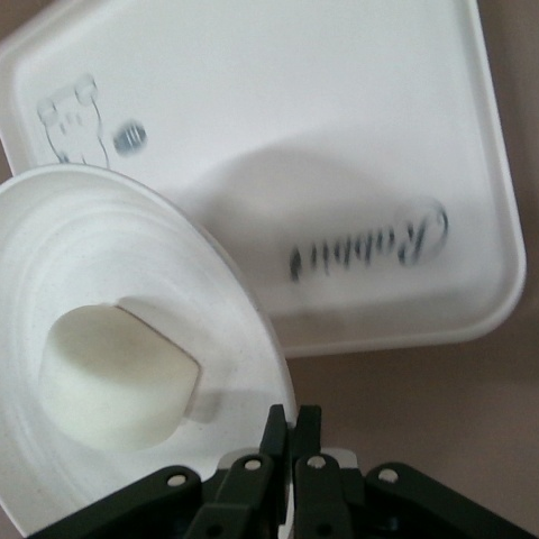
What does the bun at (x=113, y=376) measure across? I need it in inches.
2.5 inches.
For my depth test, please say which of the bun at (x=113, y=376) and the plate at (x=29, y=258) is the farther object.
The plate.
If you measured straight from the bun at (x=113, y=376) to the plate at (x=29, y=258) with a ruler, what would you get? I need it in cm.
8.6 centimeters.
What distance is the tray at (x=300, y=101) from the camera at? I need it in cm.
20.7 centimeters.
